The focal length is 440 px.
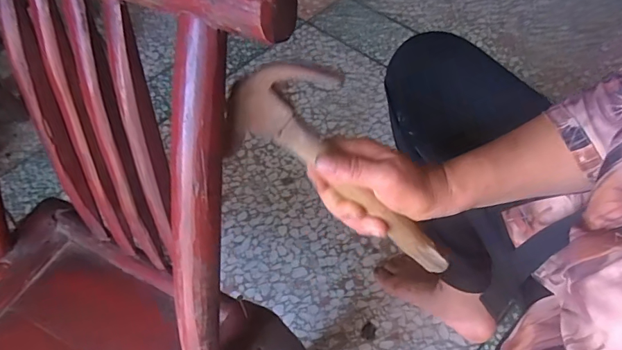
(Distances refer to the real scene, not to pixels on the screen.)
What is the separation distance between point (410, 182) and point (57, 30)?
31.1 centimetres

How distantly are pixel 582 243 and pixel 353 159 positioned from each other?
6.78 inches

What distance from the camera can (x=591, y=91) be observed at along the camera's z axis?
0.357 meters

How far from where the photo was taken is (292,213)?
89.6 centimetres

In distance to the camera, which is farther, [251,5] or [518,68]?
[518,68]

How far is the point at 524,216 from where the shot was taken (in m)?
0.420

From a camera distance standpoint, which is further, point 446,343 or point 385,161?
point 446,343

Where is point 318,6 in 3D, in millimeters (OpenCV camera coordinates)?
(26, -473, 1251)

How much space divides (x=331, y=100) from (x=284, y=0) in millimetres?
807

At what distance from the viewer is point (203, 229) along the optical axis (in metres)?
0.342

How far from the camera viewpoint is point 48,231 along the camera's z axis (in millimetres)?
599

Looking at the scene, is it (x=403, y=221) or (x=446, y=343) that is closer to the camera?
(x=403, y=221)

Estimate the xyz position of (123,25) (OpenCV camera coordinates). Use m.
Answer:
(-0.133, -0.108, 0.339)

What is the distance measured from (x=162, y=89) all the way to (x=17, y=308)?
28.28 inches

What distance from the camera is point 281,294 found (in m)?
0.799

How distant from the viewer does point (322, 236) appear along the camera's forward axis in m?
0.853

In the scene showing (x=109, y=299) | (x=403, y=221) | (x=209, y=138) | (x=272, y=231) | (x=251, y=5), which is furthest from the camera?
(x=272, y=231)

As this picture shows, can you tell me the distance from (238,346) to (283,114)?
260 millimetres

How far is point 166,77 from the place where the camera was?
1.182 meters

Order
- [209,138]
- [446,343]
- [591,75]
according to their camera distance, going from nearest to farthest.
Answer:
[209,138] < [446,343] < [591,75]

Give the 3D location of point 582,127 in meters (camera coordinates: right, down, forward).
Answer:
(0.228, -0.040, 0.345)

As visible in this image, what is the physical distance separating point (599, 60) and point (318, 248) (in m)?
0.813

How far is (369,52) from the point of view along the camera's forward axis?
1129 mm
